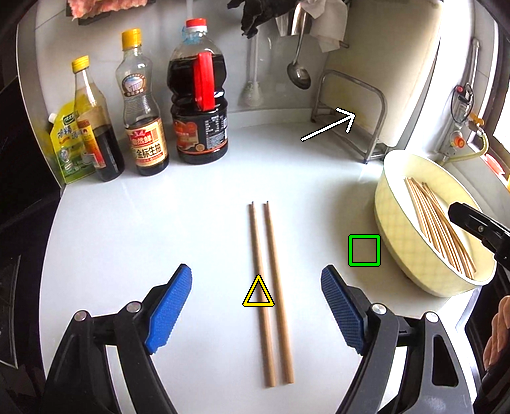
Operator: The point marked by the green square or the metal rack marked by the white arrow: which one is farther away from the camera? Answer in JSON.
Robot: {"estimate": "metal rack marked by the white arrow"}
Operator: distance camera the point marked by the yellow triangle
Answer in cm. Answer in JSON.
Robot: {"estimate_cm": 21.2}
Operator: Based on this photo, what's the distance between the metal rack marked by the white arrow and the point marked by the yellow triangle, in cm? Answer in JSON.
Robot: {"estimate_cm": 42.2}
